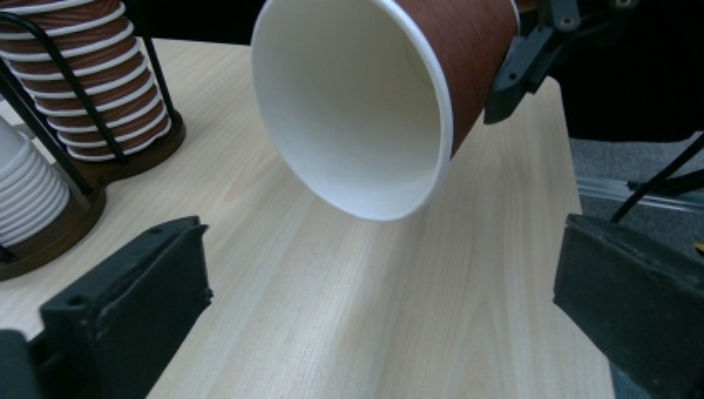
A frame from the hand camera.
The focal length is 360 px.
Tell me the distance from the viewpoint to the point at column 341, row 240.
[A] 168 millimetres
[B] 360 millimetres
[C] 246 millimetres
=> C
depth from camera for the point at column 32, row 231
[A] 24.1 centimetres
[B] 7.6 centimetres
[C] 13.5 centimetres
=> A
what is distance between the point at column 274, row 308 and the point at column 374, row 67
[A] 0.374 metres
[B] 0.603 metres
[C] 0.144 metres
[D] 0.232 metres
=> C
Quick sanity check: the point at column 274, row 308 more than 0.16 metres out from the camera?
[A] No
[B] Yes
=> B
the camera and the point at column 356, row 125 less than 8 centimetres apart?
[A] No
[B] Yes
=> A
